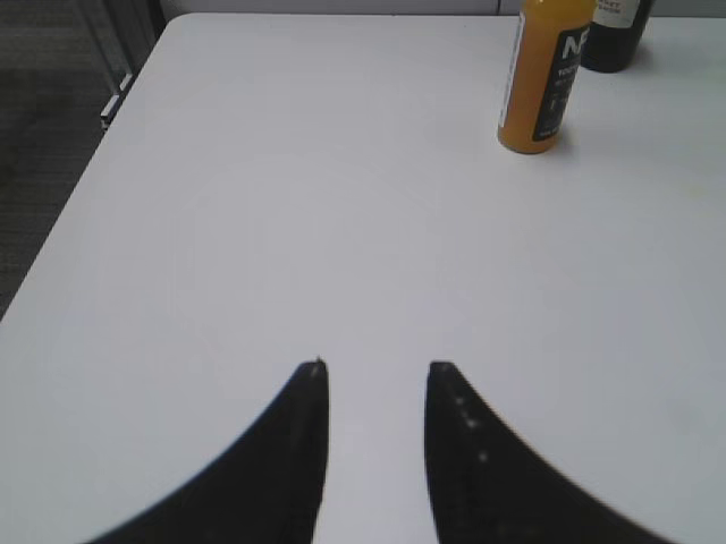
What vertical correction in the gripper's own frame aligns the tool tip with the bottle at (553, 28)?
Shift 8.4 centimeters up.
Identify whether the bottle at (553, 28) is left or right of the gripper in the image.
Hmm, right.
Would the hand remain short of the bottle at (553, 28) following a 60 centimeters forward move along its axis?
No.
